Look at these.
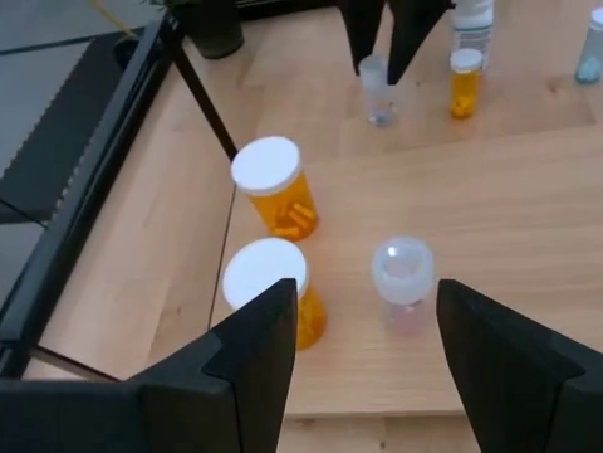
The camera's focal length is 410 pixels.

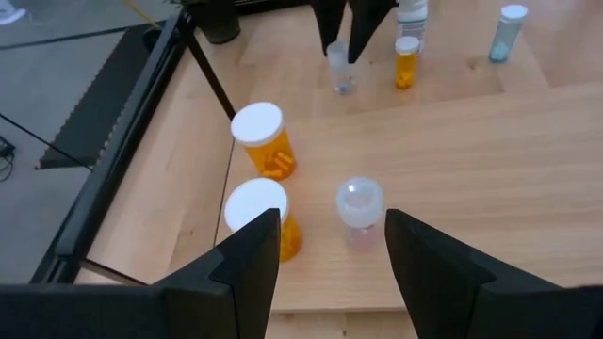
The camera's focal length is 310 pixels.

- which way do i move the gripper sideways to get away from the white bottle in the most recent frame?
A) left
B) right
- A
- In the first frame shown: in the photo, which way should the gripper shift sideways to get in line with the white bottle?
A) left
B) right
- B
